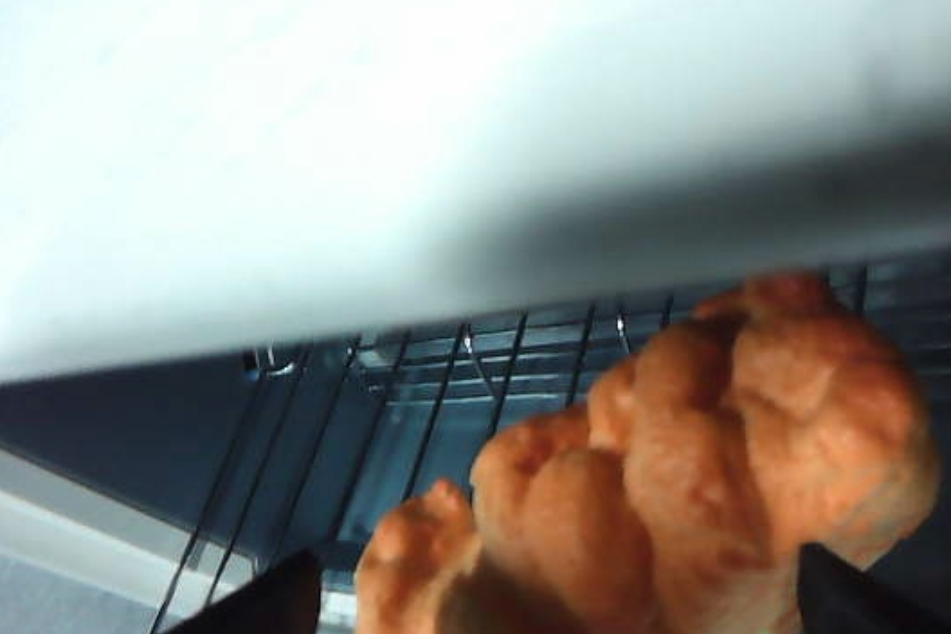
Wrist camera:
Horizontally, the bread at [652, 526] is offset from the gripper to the right.
